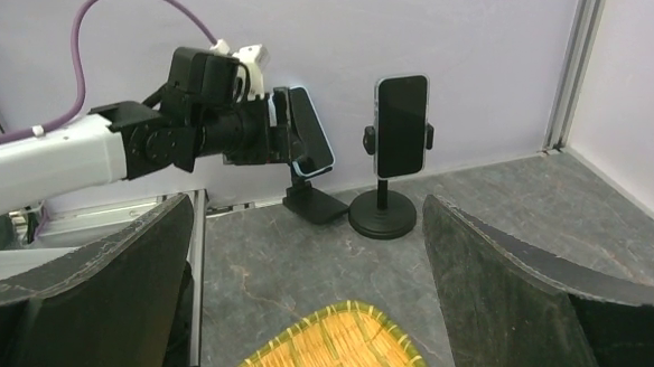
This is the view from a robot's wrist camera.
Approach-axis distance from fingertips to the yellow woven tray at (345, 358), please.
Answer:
Measured along the approach axis, the fingertips are short of the yellow woven tray at (345, 358) by 0.062 m.
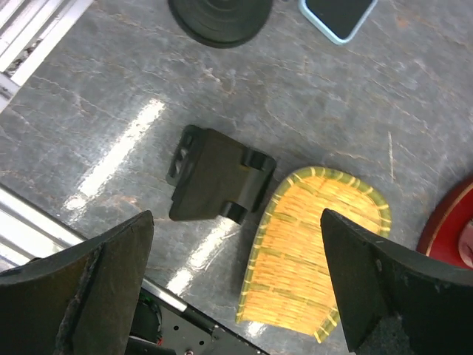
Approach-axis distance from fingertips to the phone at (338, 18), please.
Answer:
Measured along the approach axis, the fingertips are short of the phone at (338, 18) by 0.263 m.
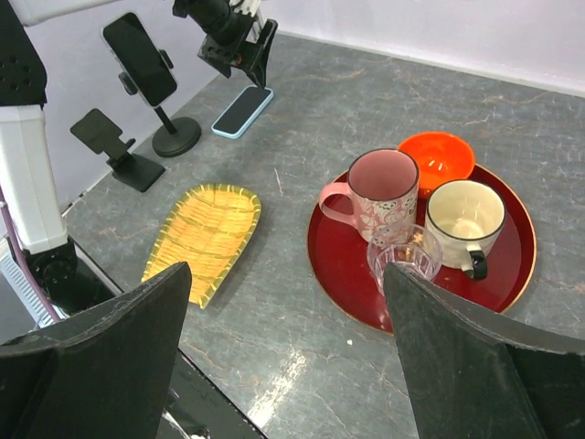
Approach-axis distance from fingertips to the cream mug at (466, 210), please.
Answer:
Measured along the approach axis, the fingertips are short of the cream mug at (466, 210) by 0.231 m.
